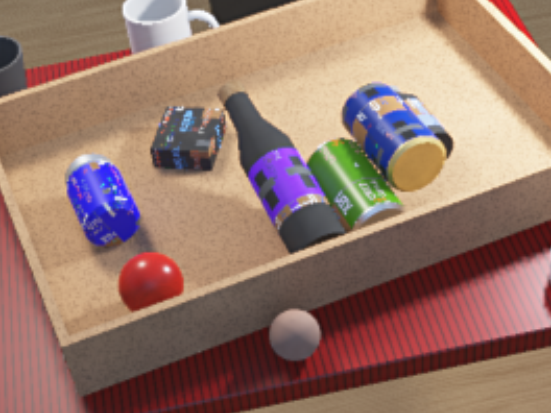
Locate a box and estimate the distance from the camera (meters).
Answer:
[188,138], 1.333 meters

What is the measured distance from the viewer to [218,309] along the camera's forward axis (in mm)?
1116

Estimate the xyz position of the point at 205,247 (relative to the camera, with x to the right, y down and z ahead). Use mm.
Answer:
(-74, 43, 1245)

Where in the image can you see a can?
(353,184)

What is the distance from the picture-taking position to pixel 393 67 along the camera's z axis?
1440 mm

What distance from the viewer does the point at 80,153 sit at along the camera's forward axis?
4.528ft

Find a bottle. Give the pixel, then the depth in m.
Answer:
[278, 176], 1.200 m

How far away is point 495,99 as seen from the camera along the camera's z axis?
137.7cm

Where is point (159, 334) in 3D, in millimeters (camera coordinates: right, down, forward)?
(-110, 121, 1106)

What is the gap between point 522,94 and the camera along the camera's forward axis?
1367mm

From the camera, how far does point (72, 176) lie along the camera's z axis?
126.7 centimetres

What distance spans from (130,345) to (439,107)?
19.40 inches

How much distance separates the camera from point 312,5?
4.708 ft

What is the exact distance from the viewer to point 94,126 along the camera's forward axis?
4.642 ft
